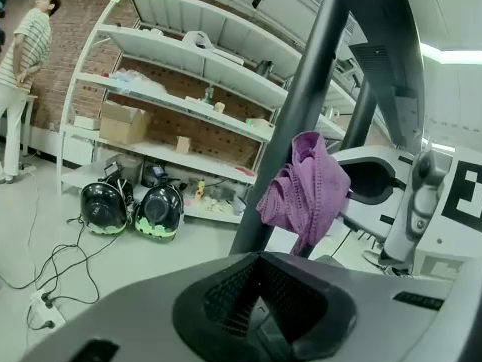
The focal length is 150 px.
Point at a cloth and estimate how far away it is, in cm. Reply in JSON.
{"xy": [305, 191], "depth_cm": 11.5}
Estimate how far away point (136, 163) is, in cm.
111.0
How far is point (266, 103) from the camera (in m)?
1.718
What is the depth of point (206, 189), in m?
1.643
